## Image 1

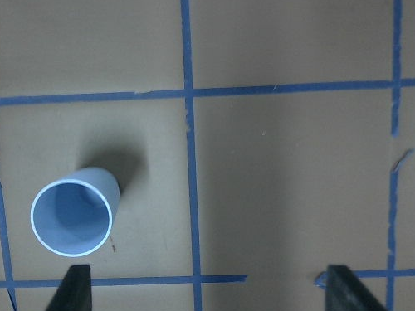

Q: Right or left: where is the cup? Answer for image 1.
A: Left
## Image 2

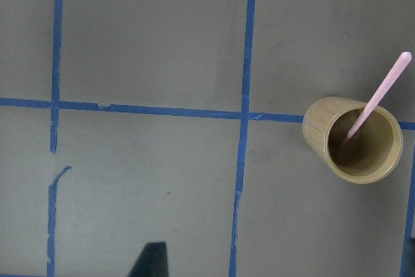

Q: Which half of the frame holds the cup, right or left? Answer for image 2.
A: Right
